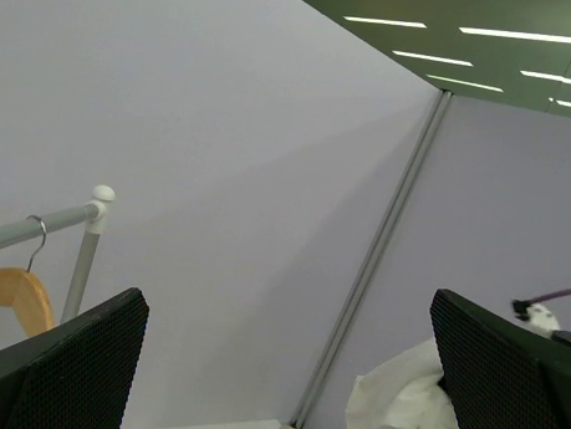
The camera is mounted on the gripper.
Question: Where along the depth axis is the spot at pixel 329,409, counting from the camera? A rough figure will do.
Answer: 124 cm

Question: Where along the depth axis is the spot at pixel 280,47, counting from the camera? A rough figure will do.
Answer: 89 cm

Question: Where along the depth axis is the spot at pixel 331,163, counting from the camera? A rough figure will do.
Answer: 105 cm

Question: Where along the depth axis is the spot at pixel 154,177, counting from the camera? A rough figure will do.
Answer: 84 cm

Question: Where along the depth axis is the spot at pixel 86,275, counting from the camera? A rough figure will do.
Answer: 67 cm

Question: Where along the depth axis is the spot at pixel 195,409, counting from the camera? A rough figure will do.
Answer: 109 cm

